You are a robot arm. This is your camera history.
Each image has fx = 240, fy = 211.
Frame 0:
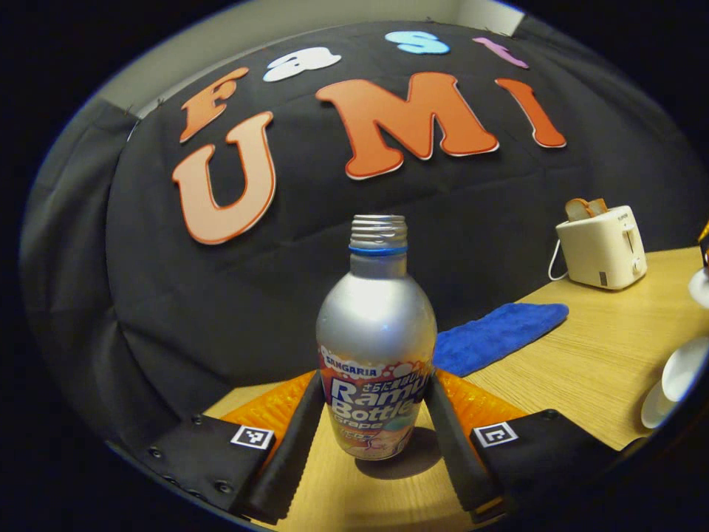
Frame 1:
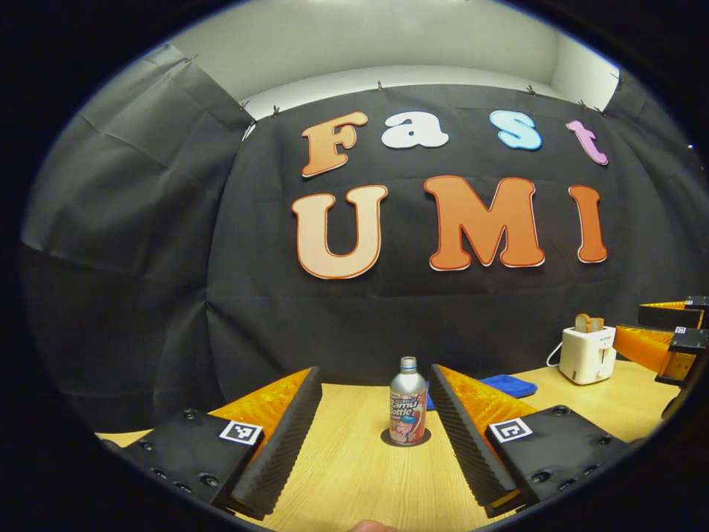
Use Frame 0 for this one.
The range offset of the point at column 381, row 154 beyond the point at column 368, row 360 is 32.1 centimeters.
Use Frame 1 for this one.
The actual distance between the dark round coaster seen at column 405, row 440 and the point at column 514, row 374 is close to 49.4 centimeters.
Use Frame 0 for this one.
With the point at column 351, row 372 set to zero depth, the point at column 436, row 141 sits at 31.1 centimeters.
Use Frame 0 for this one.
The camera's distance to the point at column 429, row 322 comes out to 10.5 centimeters.
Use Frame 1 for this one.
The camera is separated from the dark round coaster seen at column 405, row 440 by 29.8 centimeters.
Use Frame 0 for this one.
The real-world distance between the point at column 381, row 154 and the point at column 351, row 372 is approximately 44.3 centimeters.
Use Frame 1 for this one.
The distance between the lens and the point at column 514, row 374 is 55.2 centimeters.
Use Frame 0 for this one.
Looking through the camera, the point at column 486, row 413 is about 7.7 centimeters away.
